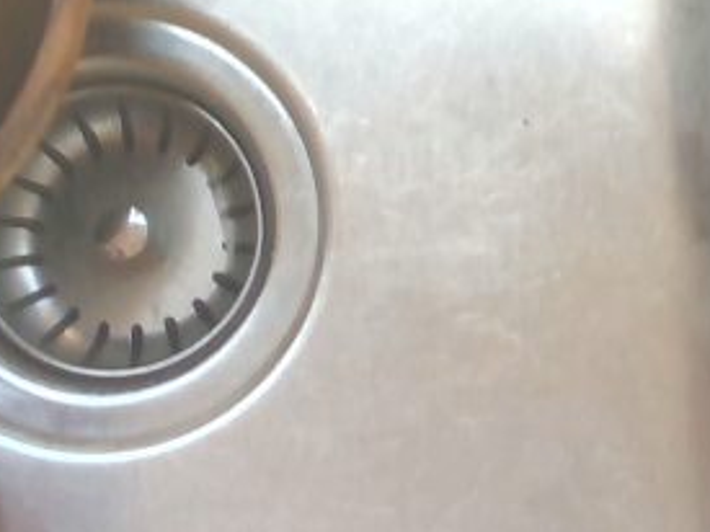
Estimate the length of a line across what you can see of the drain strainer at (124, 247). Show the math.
Real size ≈ 7.8 cm
Endpoints: (42, 357), (219, 122)
Size in pixels = √((219 - 42)² + (357 - 122)²) = 294 px
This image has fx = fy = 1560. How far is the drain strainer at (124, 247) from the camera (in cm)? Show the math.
Depth = focal length × real size / size in pixels = 1560 × 7.8 / 294 = 41.4 cm
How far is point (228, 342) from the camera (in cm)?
41.8
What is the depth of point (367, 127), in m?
0.42
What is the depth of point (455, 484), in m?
0.42
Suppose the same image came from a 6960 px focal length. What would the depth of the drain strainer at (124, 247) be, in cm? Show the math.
Depth = focal length × real size / size in pixels = 6960 × 7.8 / 294 = 184.7 cm
